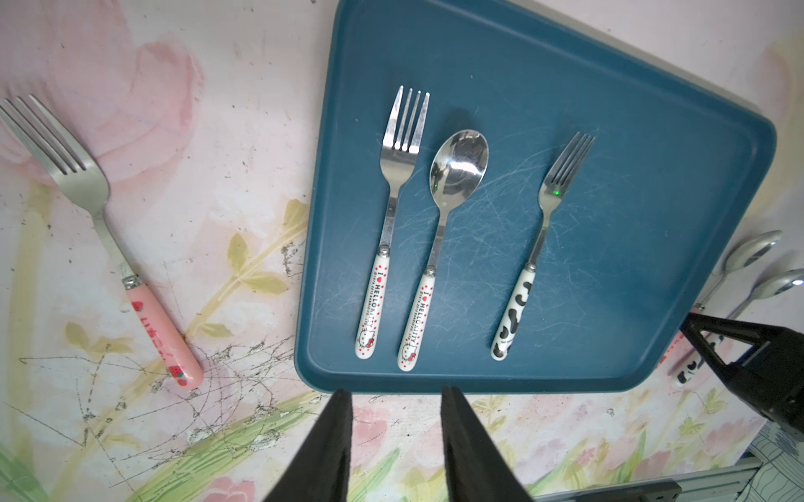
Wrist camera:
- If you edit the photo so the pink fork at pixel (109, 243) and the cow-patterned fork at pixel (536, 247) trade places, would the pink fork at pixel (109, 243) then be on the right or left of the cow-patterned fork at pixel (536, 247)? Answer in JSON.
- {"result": "right"}
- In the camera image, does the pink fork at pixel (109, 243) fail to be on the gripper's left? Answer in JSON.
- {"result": "no"}
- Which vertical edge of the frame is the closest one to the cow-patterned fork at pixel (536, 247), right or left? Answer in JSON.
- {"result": "right"}
